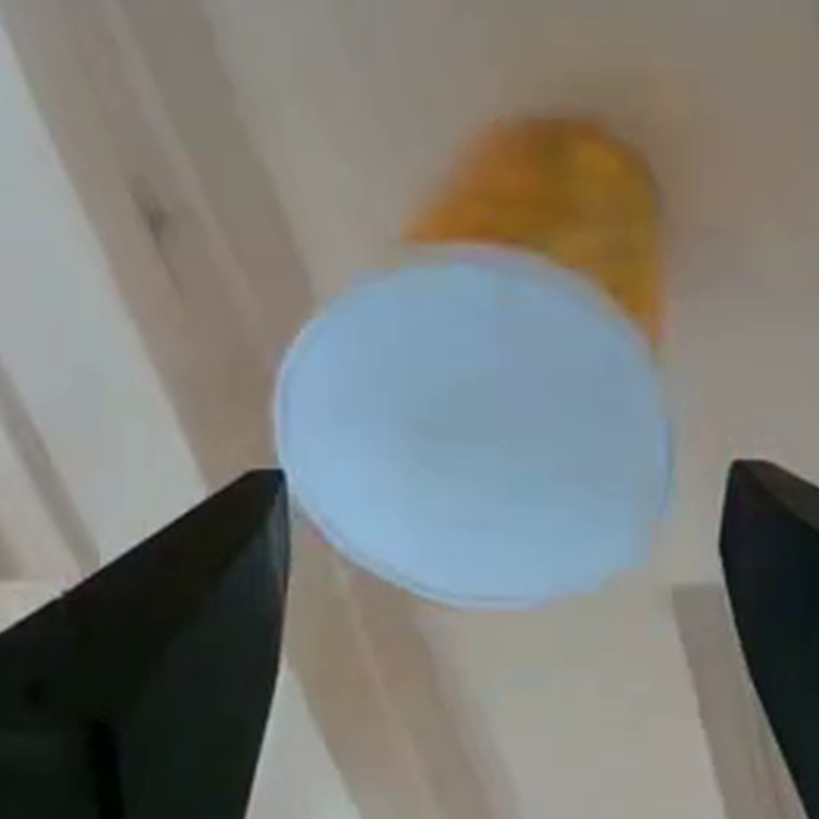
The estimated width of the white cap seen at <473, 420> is 0.044 m.
